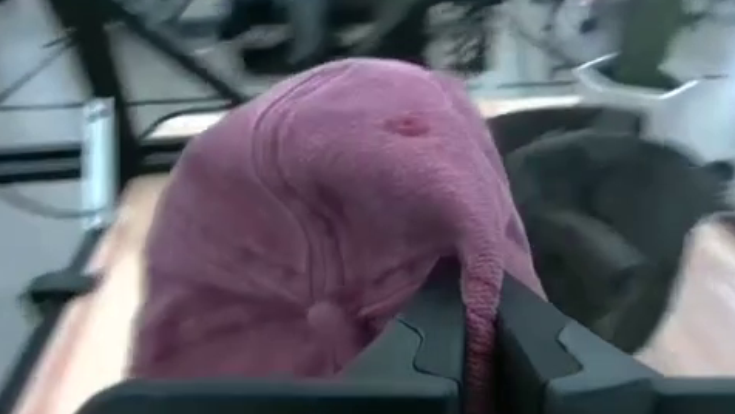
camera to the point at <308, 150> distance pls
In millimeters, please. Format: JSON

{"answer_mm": 114}

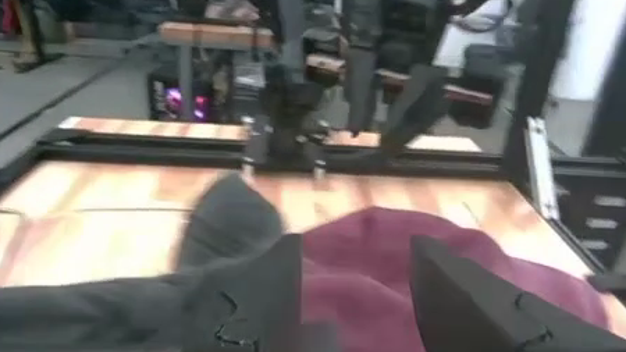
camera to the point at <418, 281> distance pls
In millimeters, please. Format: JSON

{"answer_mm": 97}

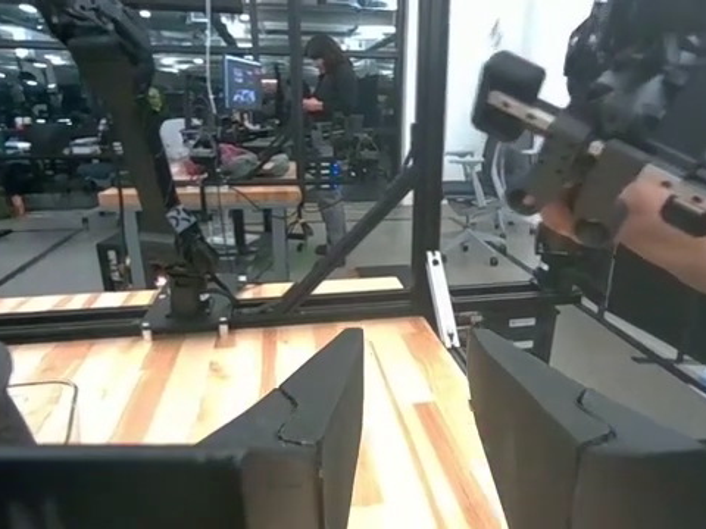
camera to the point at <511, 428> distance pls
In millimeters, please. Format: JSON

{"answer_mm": 80}

